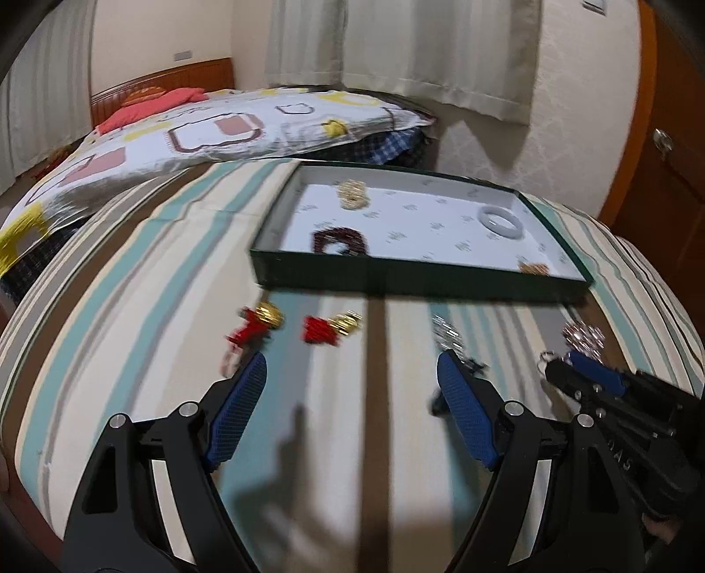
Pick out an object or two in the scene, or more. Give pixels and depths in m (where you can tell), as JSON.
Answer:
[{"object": "tray", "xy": [418, 282], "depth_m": 0.202}, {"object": "wooden door", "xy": [660, 176]}]

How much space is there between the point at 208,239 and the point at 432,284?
0.726 feet

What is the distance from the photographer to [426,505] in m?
0.102

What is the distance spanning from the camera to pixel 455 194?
0.359 metres

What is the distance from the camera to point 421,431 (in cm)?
13.5

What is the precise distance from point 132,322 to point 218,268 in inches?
3.67

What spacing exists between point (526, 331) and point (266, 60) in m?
1.972

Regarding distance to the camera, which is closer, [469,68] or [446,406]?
[446,406]

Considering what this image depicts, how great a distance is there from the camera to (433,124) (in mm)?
901

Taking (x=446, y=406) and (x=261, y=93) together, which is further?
(x=261, y=93)

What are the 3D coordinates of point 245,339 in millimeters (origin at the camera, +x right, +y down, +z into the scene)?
(-67, 34, 158)

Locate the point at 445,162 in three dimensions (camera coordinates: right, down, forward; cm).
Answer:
(37.4, -48.8, 97.2)

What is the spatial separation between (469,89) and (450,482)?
102.1 centimetres

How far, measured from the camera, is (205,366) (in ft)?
0.501

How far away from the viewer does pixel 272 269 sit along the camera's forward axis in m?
0.198

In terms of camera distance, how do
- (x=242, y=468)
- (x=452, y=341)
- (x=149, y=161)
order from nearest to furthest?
(x=242, y=468) → (x=452, y=341) → (x=149, y=161)

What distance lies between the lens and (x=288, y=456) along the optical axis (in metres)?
0.120

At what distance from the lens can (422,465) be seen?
12.0 cm
